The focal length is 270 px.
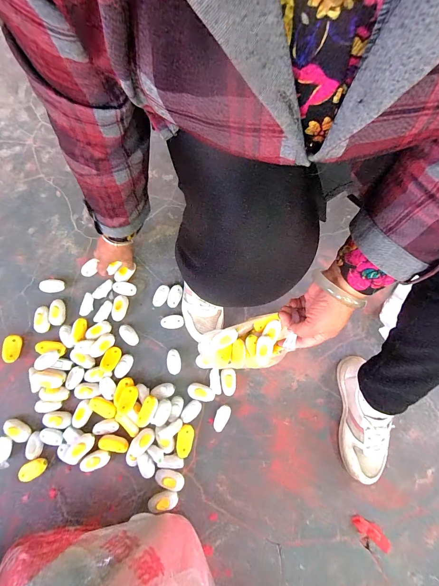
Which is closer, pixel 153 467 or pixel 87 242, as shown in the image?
pixel 153 467

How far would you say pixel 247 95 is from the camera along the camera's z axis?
16.8cm

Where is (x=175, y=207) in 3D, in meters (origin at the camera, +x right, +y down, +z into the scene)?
(-0.114, -0.221, 0.698)

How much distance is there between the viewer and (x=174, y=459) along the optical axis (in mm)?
559

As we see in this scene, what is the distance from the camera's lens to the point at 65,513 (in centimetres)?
56.1

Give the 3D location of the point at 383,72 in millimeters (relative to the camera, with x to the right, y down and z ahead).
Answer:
(80, -107, 131)

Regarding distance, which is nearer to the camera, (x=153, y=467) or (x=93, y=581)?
(x=93, y=581)

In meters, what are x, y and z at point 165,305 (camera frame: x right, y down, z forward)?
(-0.128, 0.029, 0.640)

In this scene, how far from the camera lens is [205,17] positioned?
117 mm

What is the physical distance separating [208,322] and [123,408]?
0.247 meters

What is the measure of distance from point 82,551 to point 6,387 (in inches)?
14.98

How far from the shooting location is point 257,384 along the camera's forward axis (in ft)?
2.015

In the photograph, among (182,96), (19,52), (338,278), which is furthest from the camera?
(338,278)

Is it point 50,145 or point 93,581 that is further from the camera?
point 50,145

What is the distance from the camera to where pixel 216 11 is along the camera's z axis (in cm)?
11.5

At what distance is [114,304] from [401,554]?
79.1 cm

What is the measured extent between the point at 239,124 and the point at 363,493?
2.320 feet

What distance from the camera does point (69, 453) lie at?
1.825ft

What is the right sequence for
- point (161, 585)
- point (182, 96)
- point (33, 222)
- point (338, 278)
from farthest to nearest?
point (33, 222)
point (161, 585)
point (338, 278)
point (182, 96)

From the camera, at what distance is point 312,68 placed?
0.157 meters

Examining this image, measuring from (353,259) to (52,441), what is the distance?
0.665 metres

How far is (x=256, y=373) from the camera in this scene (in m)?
0.620

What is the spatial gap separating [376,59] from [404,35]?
13 millimetres
